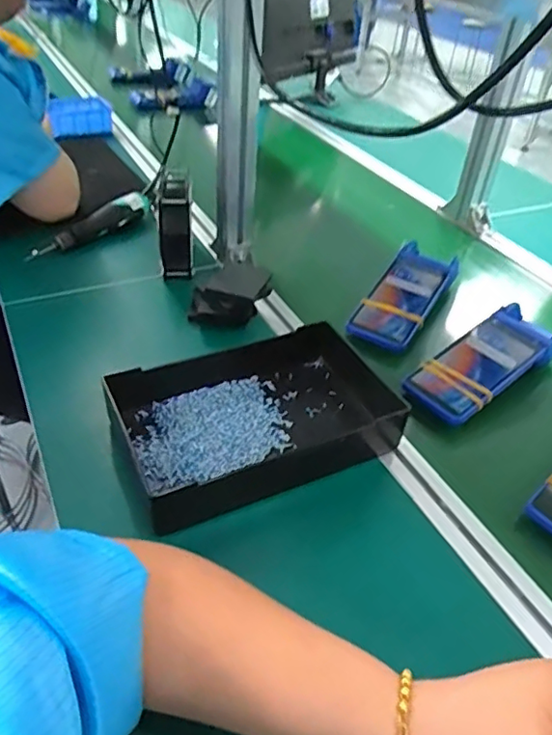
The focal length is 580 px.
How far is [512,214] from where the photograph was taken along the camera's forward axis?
110.3 cm

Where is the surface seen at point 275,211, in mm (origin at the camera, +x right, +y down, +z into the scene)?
(-1, -445, 1660)

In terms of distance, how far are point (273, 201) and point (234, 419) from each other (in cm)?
117.3

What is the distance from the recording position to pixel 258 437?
1.878 feet

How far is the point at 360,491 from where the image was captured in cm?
55.6

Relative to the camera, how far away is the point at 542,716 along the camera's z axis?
10.91 inches

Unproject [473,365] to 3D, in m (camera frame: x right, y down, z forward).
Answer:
(0.224, -0.003, 0.660)

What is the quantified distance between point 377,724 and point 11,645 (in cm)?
18.3

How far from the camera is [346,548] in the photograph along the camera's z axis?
53.5 centimetres

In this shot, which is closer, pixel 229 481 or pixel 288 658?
pixel 288 658

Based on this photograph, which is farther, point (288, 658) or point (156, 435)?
point (156, 435)

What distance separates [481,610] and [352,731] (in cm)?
27.9

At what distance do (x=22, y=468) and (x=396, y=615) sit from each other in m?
1.186

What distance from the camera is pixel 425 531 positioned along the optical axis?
21.88 inches

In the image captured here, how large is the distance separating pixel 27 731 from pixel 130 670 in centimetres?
8.2

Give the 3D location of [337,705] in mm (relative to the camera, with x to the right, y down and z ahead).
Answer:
(31, 172, 296)

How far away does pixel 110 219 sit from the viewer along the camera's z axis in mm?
885

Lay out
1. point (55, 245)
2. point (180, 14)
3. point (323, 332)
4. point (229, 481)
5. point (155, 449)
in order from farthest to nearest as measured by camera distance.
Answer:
point (180, 14) → point (55, 245) → point (323, 332) → point (155, 449) → point (229, 481)

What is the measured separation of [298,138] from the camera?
1580 millimetres

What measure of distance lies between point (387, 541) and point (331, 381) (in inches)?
7.29

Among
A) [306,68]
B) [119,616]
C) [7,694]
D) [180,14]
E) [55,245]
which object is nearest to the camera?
[7,694]

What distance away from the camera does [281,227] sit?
1725 mm

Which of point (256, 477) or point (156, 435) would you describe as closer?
point (256, 477)
